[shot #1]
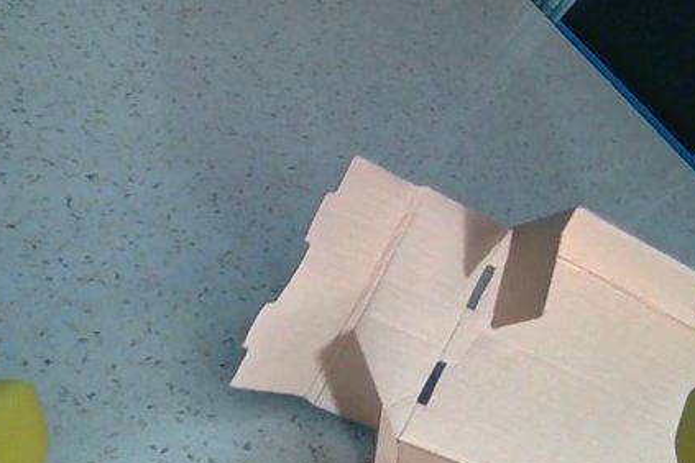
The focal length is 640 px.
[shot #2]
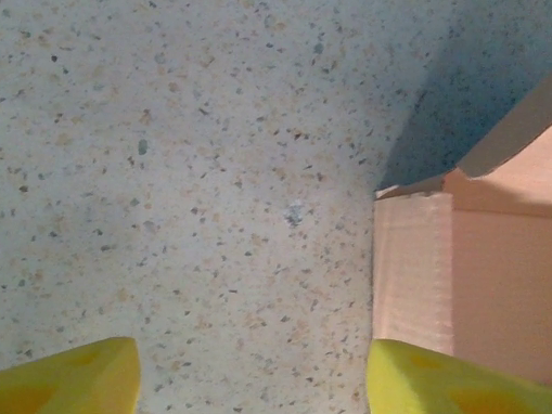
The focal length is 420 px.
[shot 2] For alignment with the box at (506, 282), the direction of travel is right.
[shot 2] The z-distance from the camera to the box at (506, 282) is 20.4 cm.
